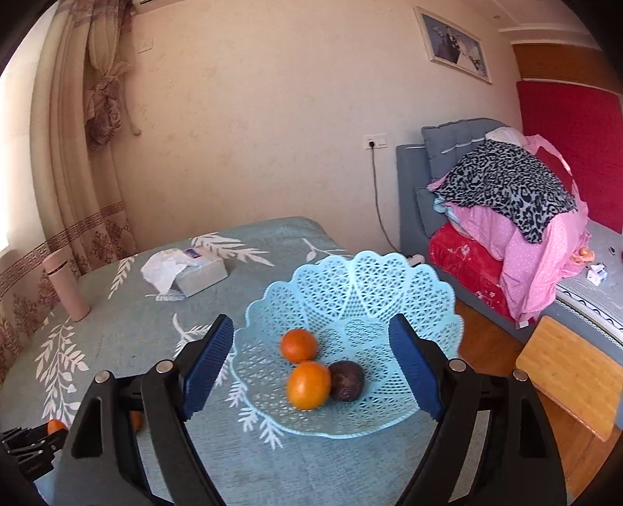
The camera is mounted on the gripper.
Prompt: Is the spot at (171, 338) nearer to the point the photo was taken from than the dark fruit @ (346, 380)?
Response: No

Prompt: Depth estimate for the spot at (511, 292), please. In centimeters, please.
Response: 81.7 centimeters

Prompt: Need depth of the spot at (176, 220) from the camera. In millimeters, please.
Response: 1164 millimeters

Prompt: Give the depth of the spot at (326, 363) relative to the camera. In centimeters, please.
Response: 23.1 centimeters

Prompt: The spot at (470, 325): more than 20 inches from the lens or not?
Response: Yes

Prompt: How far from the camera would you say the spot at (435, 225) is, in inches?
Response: 53.8 inches

